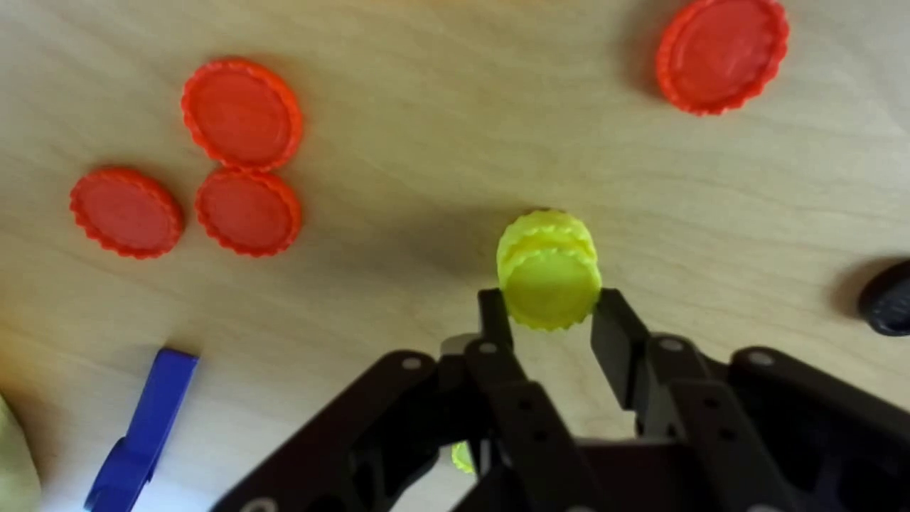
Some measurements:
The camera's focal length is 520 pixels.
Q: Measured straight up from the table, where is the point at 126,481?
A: ~3.7 cm
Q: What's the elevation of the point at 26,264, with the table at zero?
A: ~0.0 cm
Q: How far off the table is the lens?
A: ~14.5 cm
